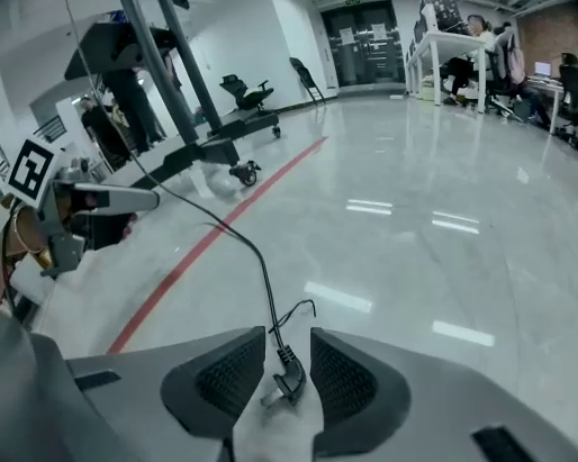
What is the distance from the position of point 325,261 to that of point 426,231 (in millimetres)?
135

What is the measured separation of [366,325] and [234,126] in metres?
0.784

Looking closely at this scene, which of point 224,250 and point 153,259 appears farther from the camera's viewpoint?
point 153,259

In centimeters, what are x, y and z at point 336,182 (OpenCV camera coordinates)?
(9.1, -9.3, 31.5)

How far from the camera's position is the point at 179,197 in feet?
1.662

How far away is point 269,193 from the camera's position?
34.4 cm

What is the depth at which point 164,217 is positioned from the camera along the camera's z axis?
0.415 m

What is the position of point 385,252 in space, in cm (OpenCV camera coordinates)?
(10.7, 2.3, 17.3)

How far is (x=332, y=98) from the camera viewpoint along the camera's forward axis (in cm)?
358.6

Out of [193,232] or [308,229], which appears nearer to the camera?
[308,229]

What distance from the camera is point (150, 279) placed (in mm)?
236

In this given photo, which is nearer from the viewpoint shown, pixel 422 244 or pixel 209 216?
pixel 422 244

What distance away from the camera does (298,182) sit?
1.154ft

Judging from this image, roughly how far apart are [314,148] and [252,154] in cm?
27.4

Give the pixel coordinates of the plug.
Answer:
(288, 374)

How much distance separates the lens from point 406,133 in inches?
19.53

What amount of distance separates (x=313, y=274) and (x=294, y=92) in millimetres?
3447

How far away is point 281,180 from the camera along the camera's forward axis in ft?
1.248
